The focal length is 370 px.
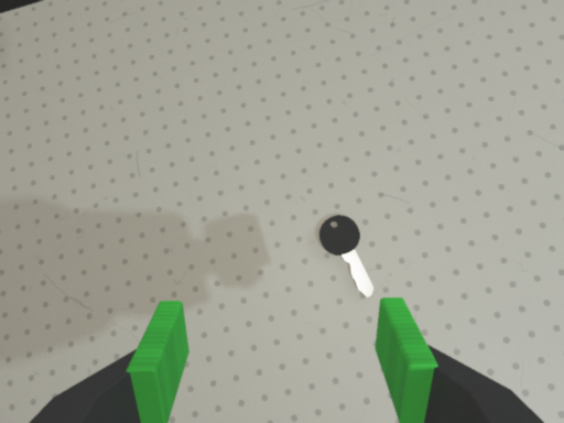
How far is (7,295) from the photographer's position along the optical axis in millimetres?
236

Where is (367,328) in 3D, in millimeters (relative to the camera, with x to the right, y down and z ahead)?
(48, 66, 210)

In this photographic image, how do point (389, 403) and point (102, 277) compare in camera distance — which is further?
point (102, 277)

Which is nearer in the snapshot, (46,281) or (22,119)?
(46,281)

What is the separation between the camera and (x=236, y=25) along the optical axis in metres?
0.258

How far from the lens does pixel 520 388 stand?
0.646 feet

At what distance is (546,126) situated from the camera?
22.3 cm

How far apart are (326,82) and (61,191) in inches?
7.41

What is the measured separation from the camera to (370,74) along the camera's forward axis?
0.790 ft

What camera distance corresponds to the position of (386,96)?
23.7 cm

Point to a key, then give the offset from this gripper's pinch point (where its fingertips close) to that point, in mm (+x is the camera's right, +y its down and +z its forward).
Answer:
(345,247), offset (37, -20, 85)

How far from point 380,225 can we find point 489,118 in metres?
0.094

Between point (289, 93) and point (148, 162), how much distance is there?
103 millimetres

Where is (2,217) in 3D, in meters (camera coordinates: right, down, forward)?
(-0.184, 0.004, 0.247)

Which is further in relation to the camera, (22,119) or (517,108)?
(22,119)

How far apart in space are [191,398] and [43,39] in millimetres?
268

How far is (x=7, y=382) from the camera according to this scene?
0.738 feet

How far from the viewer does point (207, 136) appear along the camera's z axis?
0.800ft
